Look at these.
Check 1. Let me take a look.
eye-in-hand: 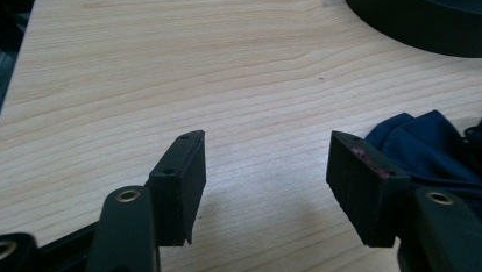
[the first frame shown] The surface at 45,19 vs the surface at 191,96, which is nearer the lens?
the surface at 191,96

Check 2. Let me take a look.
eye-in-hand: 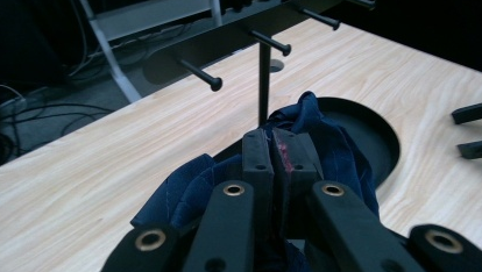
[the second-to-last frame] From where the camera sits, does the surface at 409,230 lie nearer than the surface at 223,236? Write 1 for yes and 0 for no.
1

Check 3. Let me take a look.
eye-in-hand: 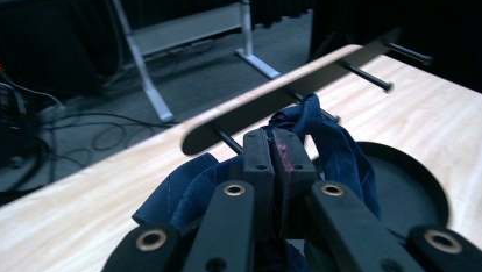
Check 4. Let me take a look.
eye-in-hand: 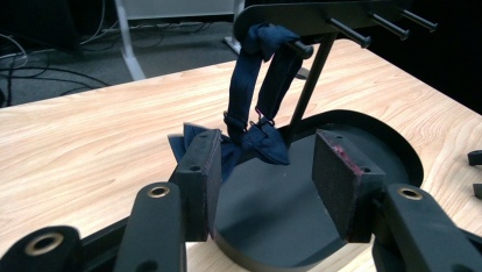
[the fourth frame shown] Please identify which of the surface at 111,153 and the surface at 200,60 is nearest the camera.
the surface at 111,153

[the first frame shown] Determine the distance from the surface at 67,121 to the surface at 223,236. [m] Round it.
approximately 0.11m

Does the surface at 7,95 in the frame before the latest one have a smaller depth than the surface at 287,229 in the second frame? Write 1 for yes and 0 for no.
0

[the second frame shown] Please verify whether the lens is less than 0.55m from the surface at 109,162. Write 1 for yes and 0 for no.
1

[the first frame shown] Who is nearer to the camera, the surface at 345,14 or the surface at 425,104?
the surface at 425,104

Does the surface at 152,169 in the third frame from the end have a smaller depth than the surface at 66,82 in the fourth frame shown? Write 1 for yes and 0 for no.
1

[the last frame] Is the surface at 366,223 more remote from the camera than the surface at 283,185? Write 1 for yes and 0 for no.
0

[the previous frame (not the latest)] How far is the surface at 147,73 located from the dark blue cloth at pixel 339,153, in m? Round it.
approximately 1.60m

